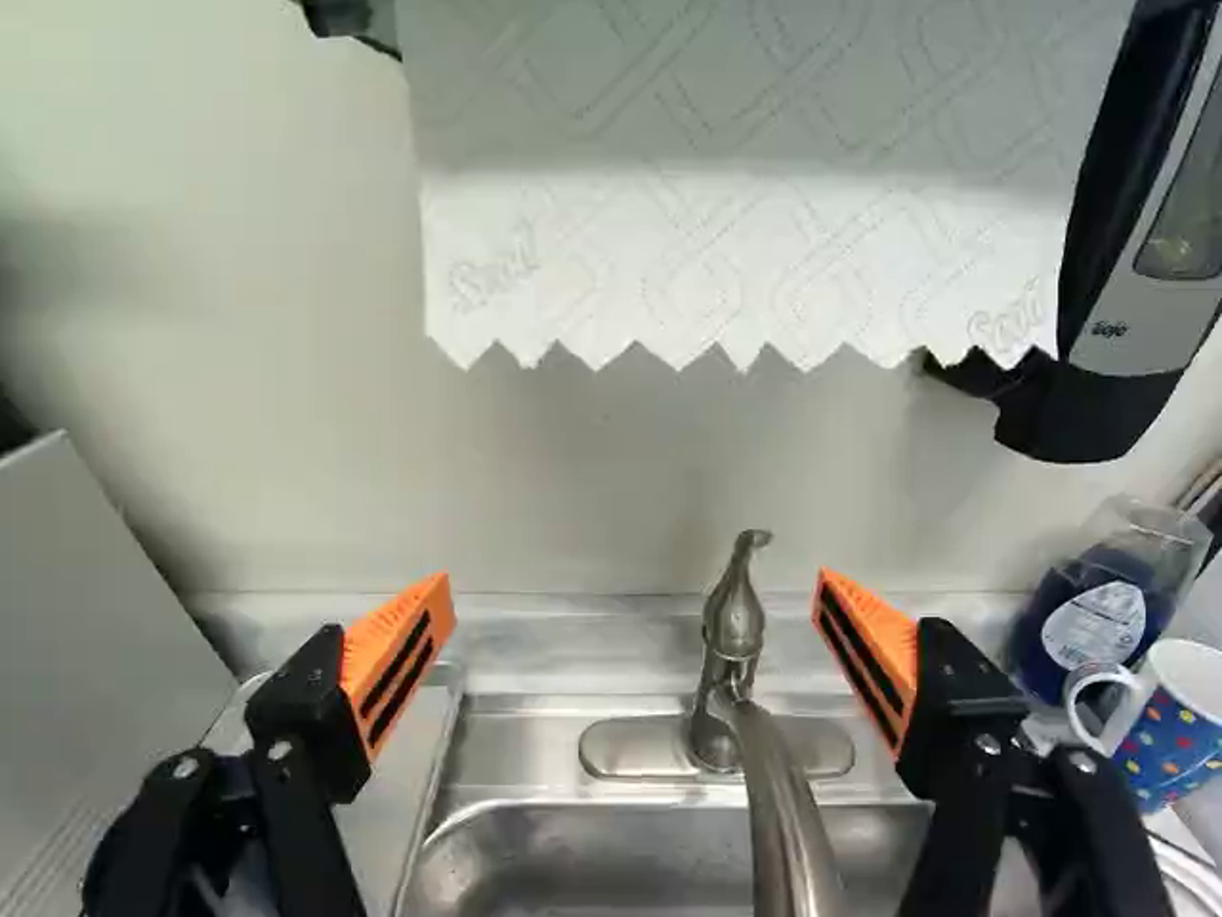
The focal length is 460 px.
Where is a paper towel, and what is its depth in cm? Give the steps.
Pixel: (680, 176)
Endpoints: (421, 184), (1072, 184)
Apparent span = 1072 - 421 = 651 px
Physical span ≈ 19.0 cm
Distance from the camera = focal length × physical span / apparent span = 460 × 19.0 / 651 = 13.4 cm
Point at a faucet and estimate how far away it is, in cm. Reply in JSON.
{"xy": [799, 860], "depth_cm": 20.3}
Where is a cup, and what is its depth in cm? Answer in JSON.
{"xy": [1148, 753], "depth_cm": 39.0}
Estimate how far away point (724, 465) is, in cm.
40.6
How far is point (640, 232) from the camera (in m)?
0.133
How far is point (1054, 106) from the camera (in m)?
0.120
